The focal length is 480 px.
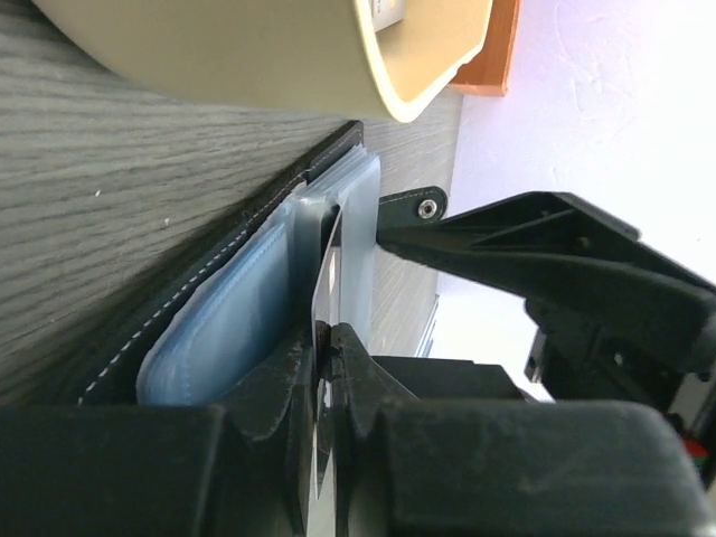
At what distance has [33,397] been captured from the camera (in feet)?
0.21

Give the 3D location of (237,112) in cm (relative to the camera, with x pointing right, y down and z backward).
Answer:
(-2.7, -3.5, -10.6)

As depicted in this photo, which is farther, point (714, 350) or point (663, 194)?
point (663, 194)

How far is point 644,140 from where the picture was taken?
1.991ft

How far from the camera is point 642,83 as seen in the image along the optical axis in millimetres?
591

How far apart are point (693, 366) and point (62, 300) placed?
15.6 centimetres

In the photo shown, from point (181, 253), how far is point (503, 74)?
365mm

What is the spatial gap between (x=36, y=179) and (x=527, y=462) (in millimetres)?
65

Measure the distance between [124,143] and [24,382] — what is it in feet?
0.12

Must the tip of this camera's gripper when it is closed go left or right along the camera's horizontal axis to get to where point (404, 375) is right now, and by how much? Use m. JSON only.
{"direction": "right", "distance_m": 0.033}

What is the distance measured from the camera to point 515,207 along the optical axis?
0.21 metres

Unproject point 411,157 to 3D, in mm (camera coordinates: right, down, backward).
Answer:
(34, -73, -321)

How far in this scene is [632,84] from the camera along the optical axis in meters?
0.59

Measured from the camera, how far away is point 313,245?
13.1 cm

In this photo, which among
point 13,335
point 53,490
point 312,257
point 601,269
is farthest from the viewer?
point 601,269

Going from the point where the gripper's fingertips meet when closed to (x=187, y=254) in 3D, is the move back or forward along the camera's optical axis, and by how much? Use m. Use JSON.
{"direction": "back", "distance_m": 0.053}

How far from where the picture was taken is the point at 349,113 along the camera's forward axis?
59 mm

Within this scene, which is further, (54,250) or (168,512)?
(54,250)

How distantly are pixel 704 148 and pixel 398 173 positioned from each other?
496mm

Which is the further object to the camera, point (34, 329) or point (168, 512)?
point (34, 329)

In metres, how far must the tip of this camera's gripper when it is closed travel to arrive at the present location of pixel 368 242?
0.05

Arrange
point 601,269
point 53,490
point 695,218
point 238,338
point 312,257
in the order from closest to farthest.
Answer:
point 53,490, point 238,338, point 312,257, point 601,269, point 695,218

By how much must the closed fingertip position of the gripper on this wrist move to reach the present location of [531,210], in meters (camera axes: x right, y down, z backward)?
(0.085, -0.043, -0.061)

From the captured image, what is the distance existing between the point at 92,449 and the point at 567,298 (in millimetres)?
161

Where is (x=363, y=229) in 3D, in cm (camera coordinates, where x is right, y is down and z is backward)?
(0.1, -1.4, -17.7)

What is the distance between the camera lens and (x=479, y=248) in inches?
7.48

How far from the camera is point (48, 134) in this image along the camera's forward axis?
6.1cm
